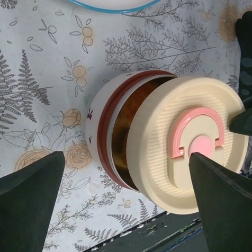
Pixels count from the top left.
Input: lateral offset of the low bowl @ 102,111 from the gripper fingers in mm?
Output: 21 mm left
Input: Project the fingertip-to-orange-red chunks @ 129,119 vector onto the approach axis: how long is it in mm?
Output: 37 mm
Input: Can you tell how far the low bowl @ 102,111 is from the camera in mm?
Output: 188 mm
